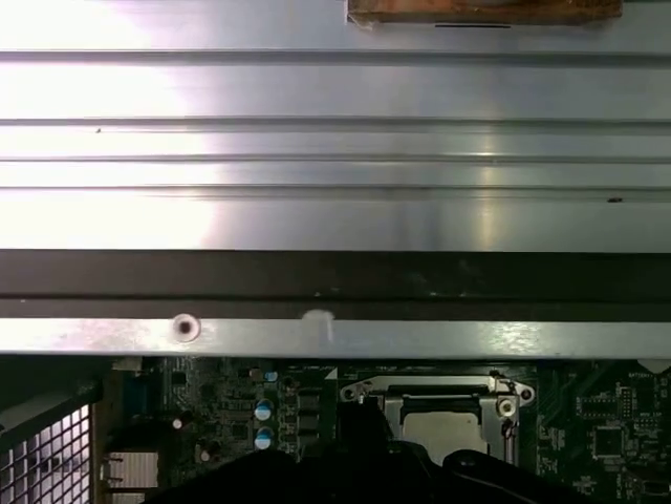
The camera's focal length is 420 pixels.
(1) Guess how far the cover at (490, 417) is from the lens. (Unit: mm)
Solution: 213 mm.
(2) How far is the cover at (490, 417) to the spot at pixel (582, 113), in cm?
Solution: 18.4 cm.
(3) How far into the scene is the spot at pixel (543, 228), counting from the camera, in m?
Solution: 0.253 m.
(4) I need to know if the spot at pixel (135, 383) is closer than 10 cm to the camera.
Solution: No.
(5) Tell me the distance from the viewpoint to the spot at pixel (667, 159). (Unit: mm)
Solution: 251 mm.
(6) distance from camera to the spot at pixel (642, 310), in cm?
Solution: 7.1 cm.
